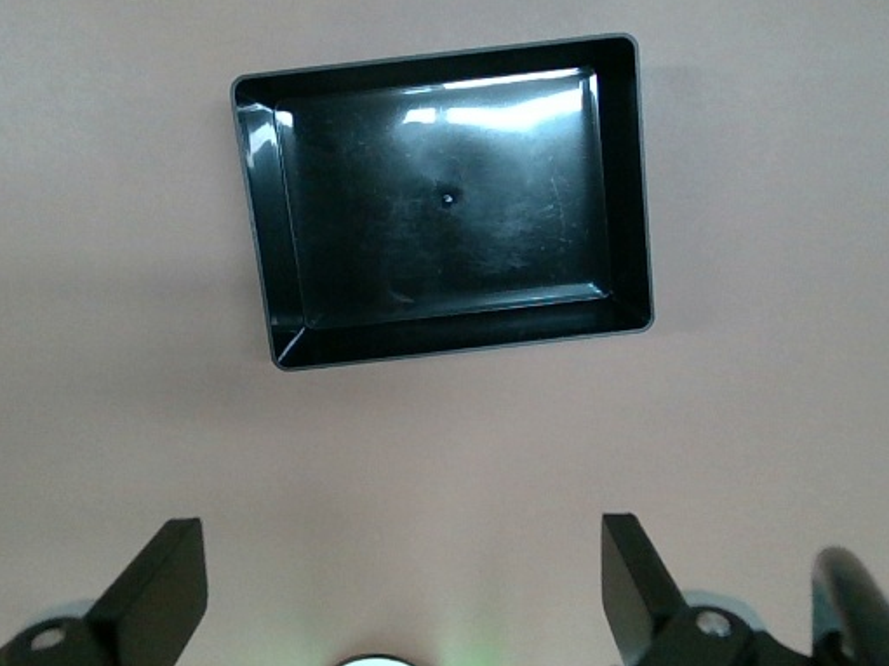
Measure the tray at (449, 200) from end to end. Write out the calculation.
True span ≈ 33.6 cm
Edges: (252, 224), (641, 181)
Span in pixels = √((641 - 252)² + (224 - 181)²) = 391 px
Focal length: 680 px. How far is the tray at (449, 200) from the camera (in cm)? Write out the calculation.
Distance from the camera = focal length × true span / span in pixels = 680 × 33.6 / 391 = 58.4 cm
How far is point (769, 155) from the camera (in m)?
0.634
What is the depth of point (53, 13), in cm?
60.9
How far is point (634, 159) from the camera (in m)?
0.570
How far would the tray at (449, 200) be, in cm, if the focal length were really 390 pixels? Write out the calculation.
Distance from the camera = focal length × true span / span in pixels = 390 × 33.6 / 391 = 33.5 cm
